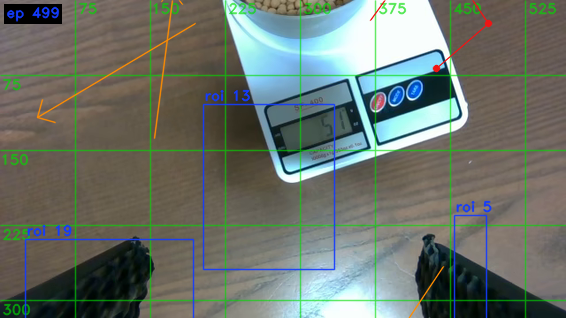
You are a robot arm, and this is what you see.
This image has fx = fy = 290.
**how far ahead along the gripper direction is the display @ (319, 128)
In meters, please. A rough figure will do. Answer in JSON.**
{"answer_m": 0.13}

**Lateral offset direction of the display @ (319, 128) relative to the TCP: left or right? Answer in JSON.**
{"answer": "right"}

